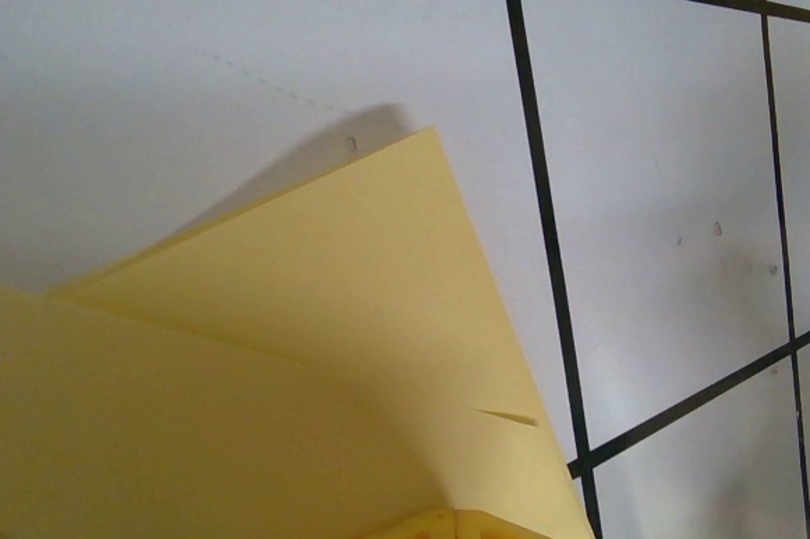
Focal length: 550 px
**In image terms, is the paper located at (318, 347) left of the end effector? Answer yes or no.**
yes

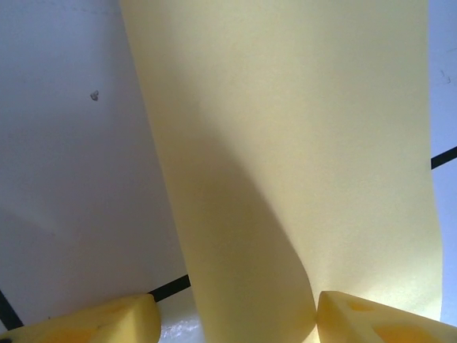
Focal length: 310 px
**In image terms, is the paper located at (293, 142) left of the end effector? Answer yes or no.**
no

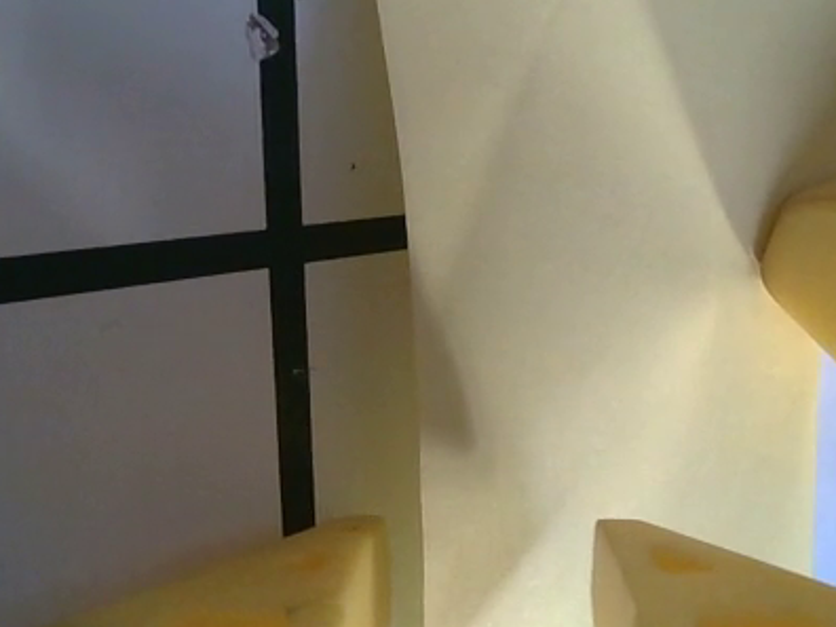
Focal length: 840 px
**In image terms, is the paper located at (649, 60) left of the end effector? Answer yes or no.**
no

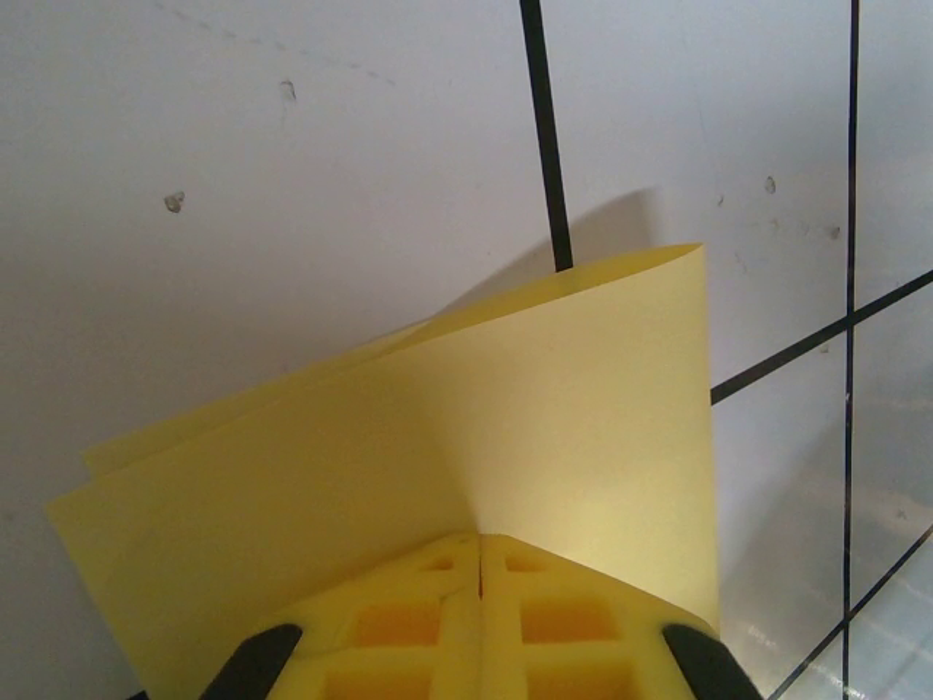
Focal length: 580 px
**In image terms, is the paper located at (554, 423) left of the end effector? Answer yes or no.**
no

